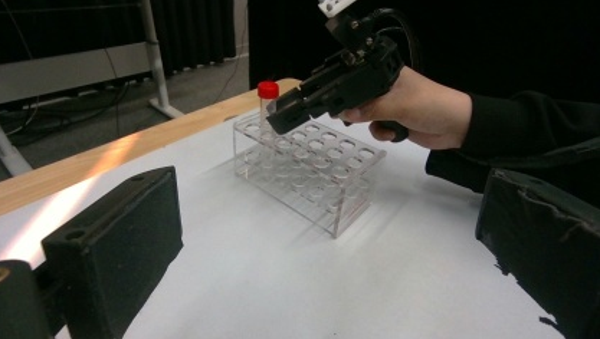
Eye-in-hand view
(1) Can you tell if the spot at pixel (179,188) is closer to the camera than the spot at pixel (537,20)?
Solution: yes
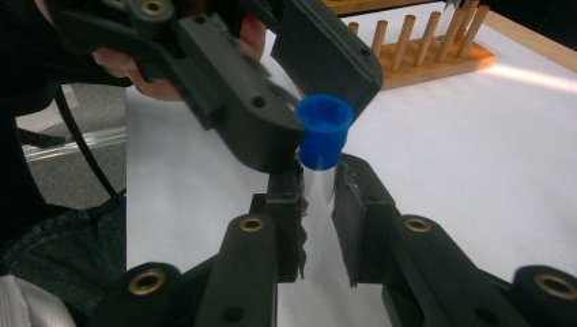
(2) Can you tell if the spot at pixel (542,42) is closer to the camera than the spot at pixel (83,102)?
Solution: yes
